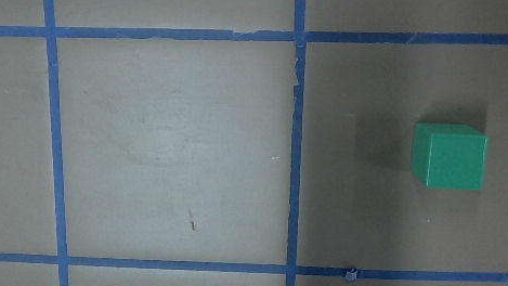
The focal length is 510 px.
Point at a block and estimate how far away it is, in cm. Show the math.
Position in the image: (448, 152)
Endpoints: (413, 154), (486, 158)
Apparent size = sqrt((486 - 413)**2 + (158 - 154)**2) = 73 px
Physical size ~ 6.2 cm
Distance = focal length * physical size / apparent size = 510 * 6.2 / 73 = 43.3 cm
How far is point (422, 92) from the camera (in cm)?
47.6
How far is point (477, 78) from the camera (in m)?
0.47
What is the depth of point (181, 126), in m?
0.50
